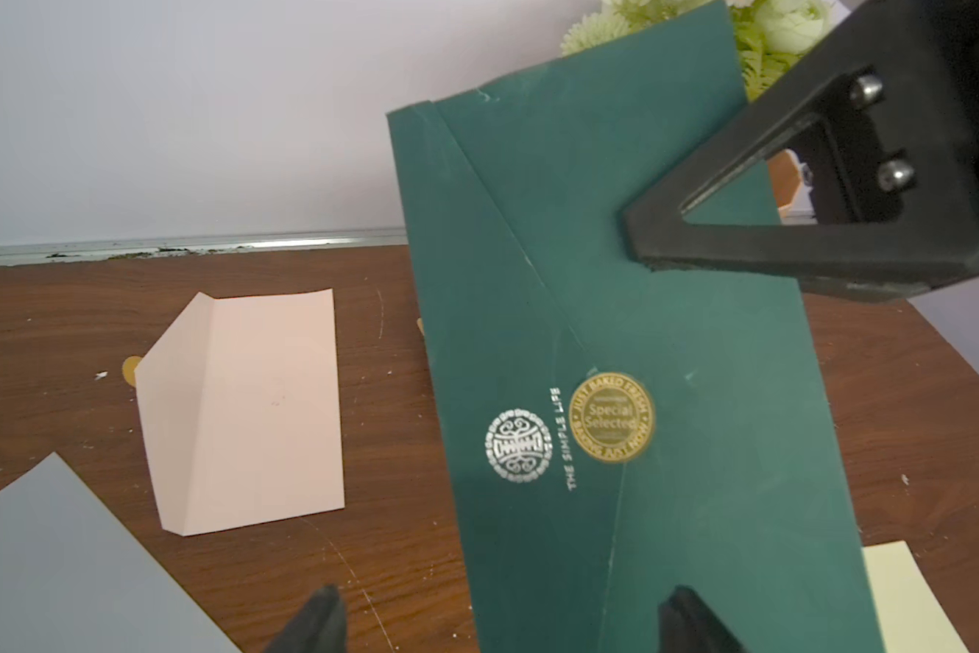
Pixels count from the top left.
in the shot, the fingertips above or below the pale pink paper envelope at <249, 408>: below
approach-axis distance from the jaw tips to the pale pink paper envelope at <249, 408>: 275 millimetres
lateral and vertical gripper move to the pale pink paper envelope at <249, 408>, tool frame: 207 millimetres to the left, 164 millimetres down
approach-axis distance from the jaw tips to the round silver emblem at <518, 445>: 57 millimetres
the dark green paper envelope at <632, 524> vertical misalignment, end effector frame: 31 millimetres down
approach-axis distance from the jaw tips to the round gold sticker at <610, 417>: 58 millimetres
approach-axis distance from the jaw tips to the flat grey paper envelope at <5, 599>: 141 millimetres
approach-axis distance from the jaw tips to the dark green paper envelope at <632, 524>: 44 millimetres
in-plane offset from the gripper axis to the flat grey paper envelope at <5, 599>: 312 millimetres to the left, 202 millimetres down
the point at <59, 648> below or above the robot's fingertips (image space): below
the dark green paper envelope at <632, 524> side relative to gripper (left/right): right
